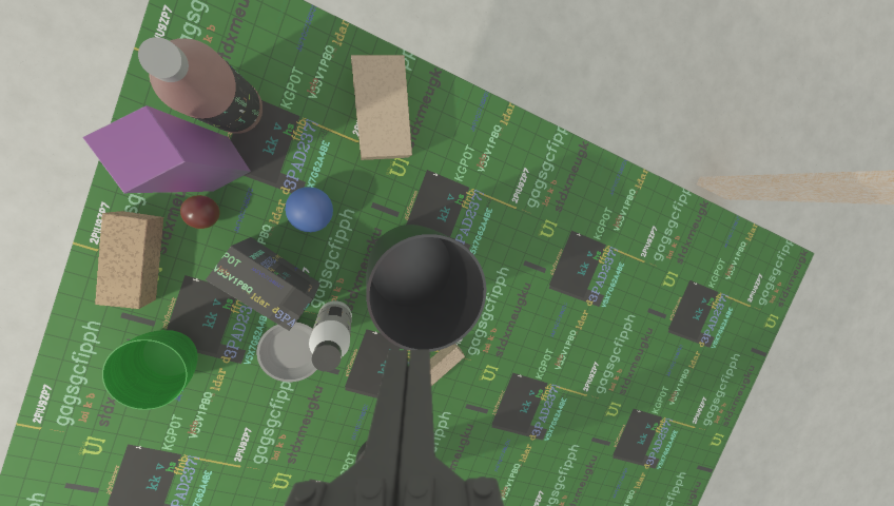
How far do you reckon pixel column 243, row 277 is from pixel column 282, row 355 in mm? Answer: 151 millimeters
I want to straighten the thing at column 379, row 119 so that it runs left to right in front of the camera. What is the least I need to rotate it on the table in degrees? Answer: 86 degrees
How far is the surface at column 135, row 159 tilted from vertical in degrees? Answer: 90 degrees
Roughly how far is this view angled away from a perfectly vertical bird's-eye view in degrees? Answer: 15 degrees
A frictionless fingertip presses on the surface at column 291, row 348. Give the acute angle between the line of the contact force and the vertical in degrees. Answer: 0 degrees
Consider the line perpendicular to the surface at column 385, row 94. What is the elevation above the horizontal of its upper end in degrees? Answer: 90 degrees
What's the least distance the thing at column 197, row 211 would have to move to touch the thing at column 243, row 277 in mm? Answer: 40 millimeters
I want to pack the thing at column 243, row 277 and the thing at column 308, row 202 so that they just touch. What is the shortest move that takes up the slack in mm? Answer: 48 millimeters
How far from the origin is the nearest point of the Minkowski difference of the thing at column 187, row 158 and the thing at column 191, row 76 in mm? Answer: 6 millimeters
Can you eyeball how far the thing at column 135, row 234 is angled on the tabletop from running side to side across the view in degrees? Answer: 79 degrees
